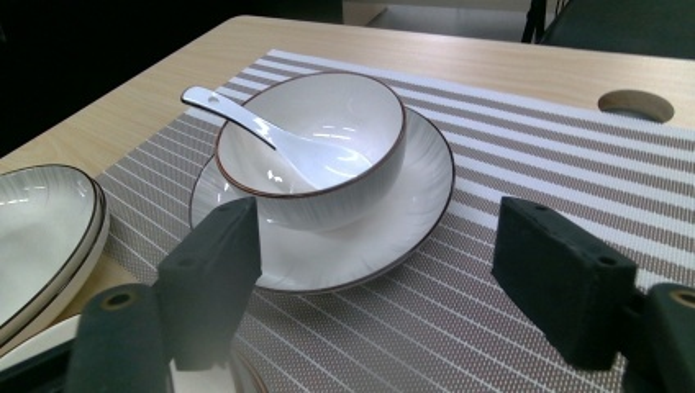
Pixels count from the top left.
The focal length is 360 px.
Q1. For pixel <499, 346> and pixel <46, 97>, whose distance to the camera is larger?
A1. pixel <46, 97>

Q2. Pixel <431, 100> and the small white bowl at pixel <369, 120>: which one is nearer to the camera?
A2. small white bowl at pixel <369, 120>

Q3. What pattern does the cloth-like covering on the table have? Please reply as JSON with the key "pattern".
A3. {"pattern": "stripes"}

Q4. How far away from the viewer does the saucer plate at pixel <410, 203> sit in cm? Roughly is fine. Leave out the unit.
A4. 24

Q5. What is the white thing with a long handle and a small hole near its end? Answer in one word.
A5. Spoon

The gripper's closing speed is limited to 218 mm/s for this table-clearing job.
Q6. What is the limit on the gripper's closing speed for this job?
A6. The gripper's closing speed is limited to 218 mm/s.

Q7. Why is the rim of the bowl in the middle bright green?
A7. It isn't green; the rim is brown.

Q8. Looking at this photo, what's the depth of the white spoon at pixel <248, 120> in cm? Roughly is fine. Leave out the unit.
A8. 23

